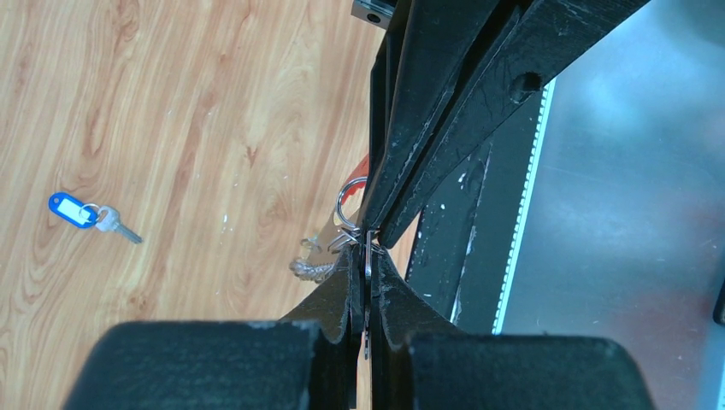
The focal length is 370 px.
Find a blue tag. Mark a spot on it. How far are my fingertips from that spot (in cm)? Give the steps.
Where the fingertips would meet: at (365, 251), depth: about 14.9 cm
Blue tag: at (67, 207), depth: about 36.8 cm
Forward = object depth - fingertip depth = 36.8 - 14.9 = 21.9 cm
Right of the fingertips: about -30.3 cm
Down from the fingertips: about -1.9 cm
Total distance = sqrt(forward^2 + right^2 + down^2) = sqrt(21.9^2 + (-30.3)^2 + (-1.9)^2) = 37.4 cm
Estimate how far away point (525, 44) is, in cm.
9.5
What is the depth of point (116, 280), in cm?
38.0
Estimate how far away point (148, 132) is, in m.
0.39
